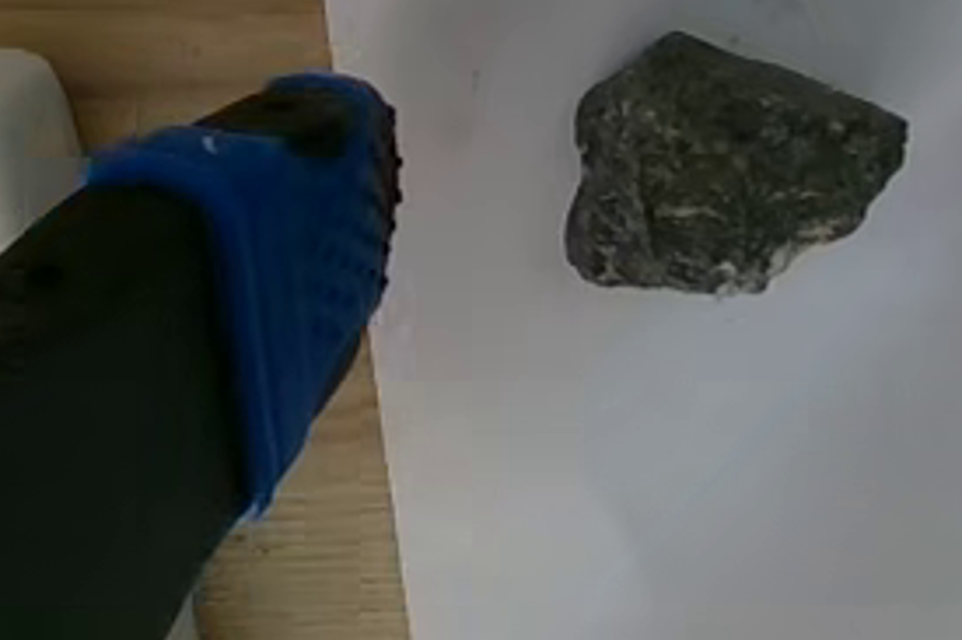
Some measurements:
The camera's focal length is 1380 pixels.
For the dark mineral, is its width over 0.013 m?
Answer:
Yep.
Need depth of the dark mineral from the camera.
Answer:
0.107 m.
